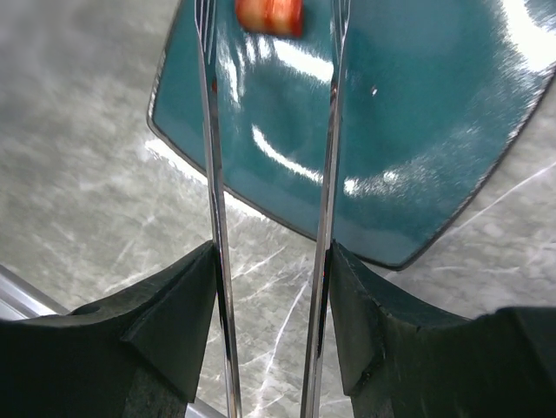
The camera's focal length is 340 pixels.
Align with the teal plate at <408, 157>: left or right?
right
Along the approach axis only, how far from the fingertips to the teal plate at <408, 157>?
5.4 centimetres
